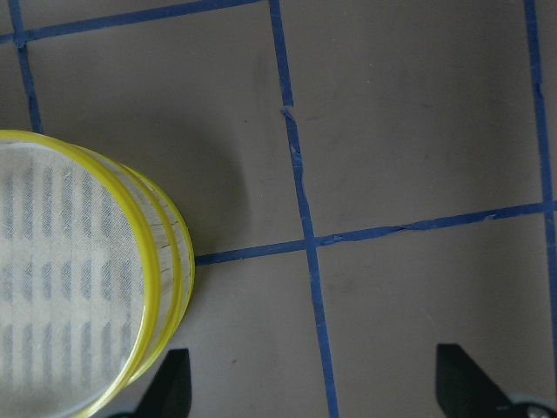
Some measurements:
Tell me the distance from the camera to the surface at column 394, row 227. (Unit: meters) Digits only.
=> 0.397
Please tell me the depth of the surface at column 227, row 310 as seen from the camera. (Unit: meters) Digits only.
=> 0.410
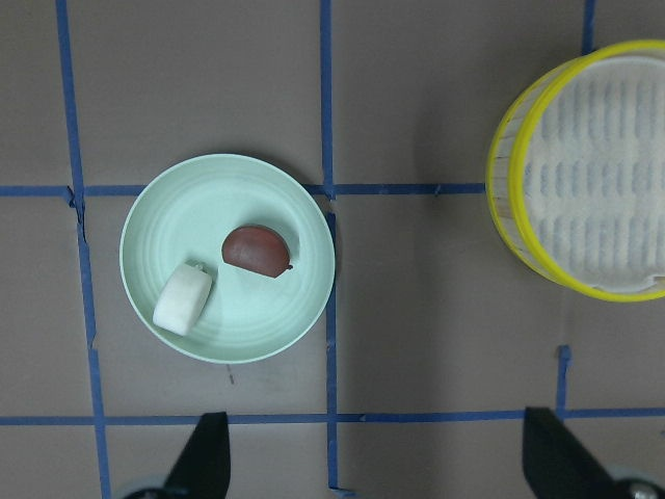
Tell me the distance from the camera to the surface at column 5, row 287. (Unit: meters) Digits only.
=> 0.477
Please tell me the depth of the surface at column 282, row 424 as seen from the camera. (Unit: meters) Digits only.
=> 0.508
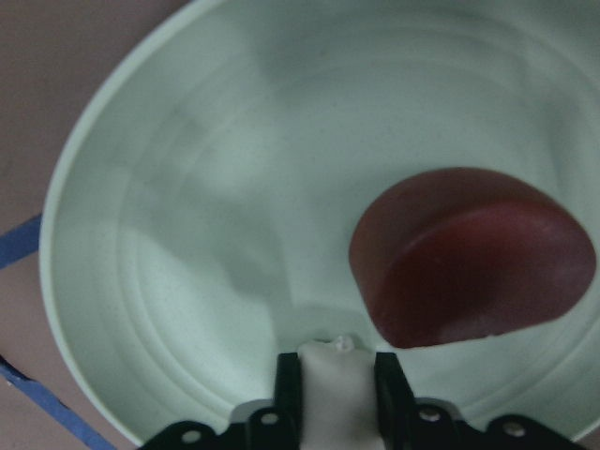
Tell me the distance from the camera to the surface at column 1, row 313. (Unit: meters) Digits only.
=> 0.155
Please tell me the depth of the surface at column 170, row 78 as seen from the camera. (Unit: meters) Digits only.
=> 0.102
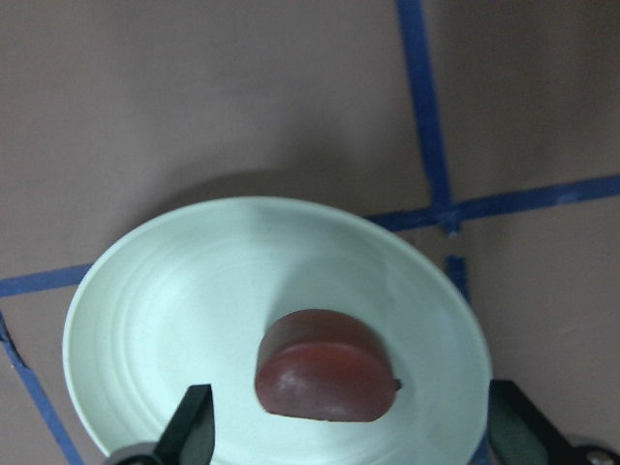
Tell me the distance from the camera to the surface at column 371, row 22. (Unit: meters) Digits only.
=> 0.176
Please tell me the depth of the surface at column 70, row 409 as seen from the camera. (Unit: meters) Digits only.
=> 0.259
